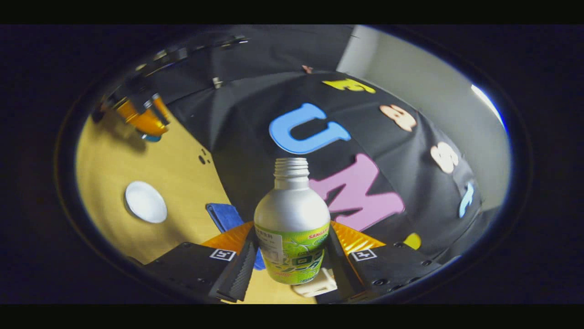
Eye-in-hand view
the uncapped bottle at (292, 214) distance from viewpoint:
98 millimetres.
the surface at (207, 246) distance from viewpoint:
82 millimetres.
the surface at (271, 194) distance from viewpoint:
112 millimetres.
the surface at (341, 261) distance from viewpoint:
75 millimetres.
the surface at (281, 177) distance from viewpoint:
111 millimetres.
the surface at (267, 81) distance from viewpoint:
561 millimetres.
